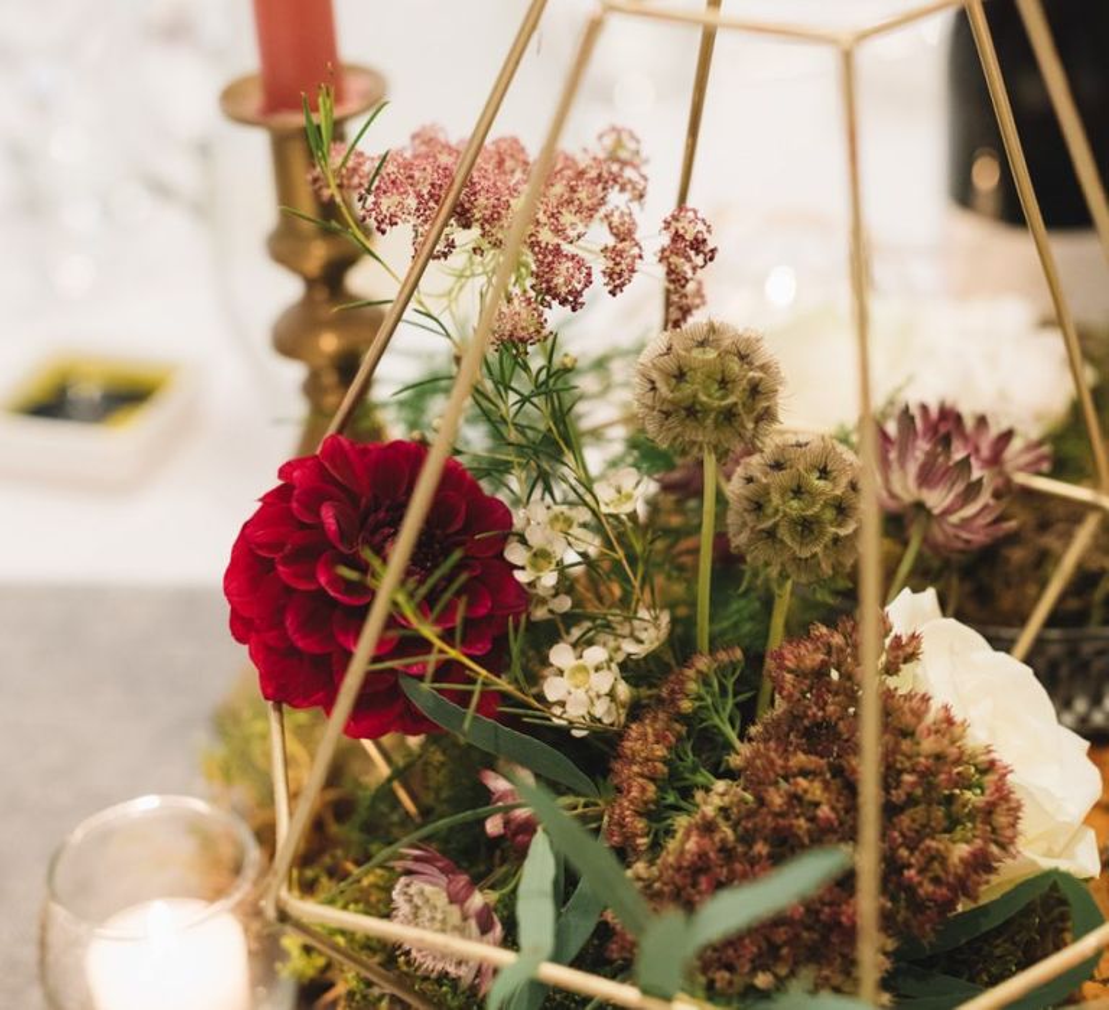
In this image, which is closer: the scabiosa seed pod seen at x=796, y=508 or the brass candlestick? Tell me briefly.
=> Should be the scabiosa seed pod.
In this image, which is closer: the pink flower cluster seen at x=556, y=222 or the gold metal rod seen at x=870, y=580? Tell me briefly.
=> Should be the gold metal rod.
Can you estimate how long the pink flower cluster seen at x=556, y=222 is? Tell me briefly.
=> I make the pink flower cluster seen at x=556, y=222 about 4.2 in.
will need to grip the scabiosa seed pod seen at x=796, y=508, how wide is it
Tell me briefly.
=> Just about 1.5 in.
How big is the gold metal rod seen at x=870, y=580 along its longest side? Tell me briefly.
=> About 8.7 in.
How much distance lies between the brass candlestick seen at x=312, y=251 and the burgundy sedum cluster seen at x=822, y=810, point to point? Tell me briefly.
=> Around 12.9 in.
